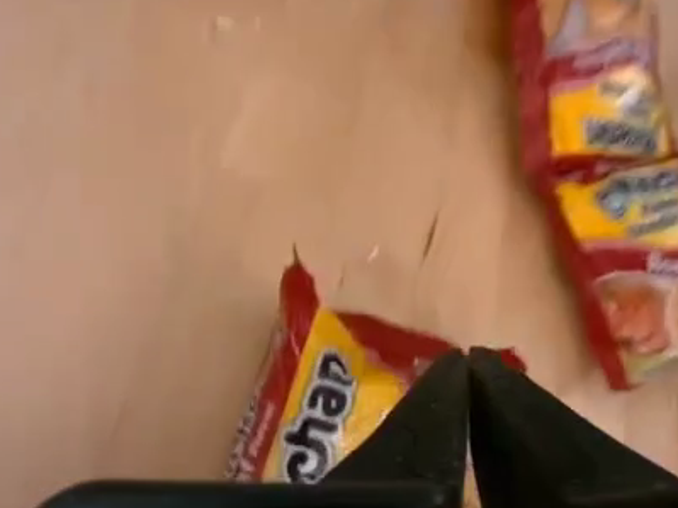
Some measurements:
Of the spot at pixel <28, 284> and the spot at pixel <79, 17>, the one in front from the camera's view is the spot at pixel <28, 284>.
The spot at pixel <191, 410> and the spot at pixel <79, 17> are 14.6 cm apart.
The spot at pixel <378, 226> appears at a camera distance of 24.5 cm.
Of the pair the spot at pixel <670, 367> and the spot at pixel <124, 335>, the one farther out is the spot at pixel <670, 367>.
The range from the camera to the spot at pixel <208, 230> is 21.0 cm.
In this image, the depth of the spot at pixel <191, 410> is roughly 18.9 cm.
